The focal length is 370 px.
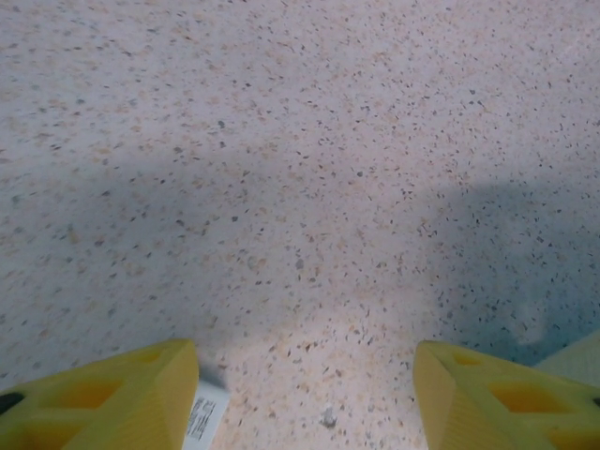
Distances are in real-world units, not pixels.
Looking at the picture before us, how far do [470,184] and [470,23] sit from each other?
130 mm

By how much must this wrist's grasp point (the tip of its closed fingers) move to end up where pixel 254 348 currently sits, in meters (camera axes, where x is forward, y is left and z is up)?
(0.072, 0.022, -0.022)

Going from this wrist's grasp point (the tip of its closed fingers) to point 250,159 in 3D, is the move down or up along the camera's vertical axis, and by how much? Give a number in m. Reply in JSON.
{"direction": "up", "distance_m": 0.068}

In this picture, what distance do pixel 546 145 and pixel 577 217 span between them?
0.052m

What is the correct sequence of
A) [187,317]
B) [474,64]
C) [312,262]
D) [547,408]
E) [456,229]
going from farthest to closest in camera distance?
[474,64] > [456,229] > [312,262] > [187,317] > [547,408]

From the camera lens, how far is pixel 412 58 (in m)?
0.239

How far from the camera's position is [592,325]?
0.214 metres

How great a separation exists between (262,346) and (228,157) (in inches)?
3.74

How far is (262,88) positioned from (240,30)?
0.040 m

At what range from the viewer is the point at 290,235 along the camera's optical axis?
0.185m

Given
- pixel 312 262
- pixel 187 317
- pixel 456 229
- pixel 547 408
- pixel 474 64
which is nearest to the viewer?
pixel 547 408

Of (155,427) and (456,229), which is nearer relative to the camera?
(155,427)

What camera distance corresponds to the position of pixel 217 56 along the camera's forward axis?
203mm

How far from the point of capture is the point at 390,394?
17.4 cm

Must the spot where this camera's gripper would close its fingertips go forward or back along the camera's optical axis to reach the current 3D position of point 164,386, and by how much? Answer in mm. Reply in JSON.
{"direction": "back", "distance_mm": 19}

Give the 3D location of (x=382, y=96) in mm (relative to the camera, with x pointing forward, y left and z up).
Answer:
(224, -51, 79)

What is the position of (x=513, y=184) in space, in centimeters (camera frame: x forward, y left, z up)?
(23.0, -13.6, 2.6)

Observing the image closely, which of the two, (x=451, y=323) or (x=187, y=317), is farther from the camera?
(x=451, y=323)

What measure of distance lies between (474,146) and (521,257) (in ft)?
0.242

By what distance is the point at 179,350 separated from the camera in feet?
0.272

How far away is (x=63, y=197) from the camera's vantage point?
16.3cm

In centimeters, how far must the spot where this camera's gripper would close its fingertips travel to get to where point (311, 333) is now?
8.2

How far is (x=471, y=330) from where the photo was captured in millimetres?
194

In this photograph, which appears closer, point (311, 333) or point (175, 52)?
point (311, 333)

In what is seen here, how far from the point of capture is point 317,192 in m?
0.195

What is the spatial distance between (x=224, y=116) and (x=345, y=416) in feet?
0.526

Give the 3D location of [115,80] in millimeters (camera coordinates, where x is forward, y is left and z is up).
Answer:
(185, 94, 74)
